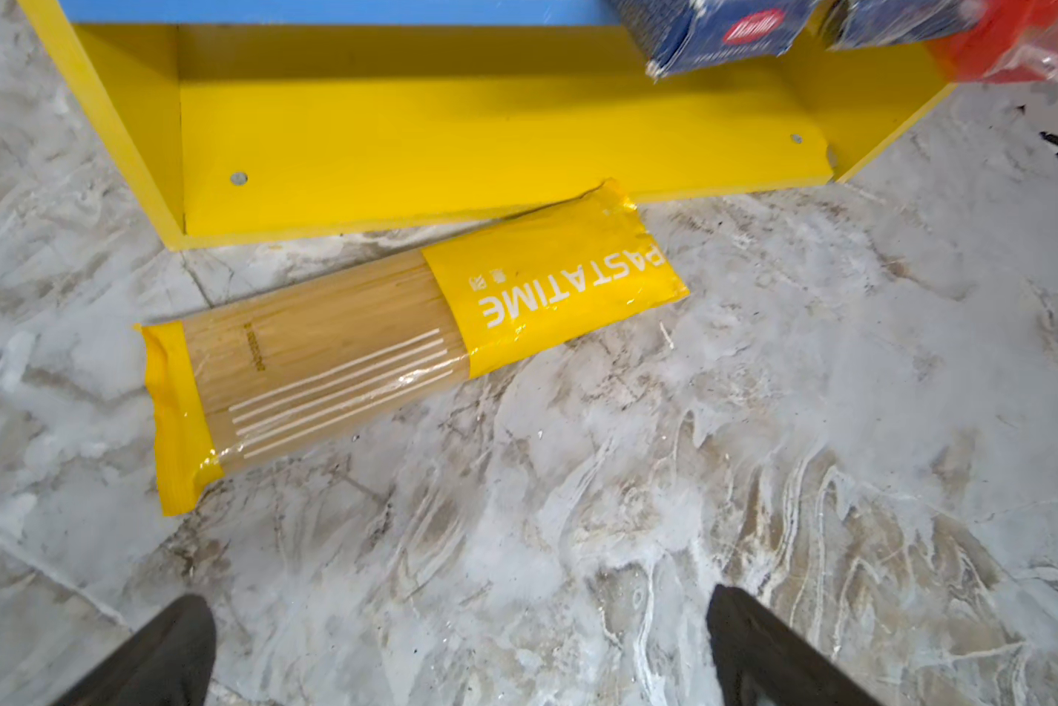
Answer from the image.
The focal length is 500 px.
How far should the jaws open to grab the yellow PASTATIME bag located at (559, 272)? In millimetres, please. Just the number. 78
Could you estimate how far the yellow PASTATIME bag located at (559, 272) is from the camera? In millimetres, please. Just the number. 289
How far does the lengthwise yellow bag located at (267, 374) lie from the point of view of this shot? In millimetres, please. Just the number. 244
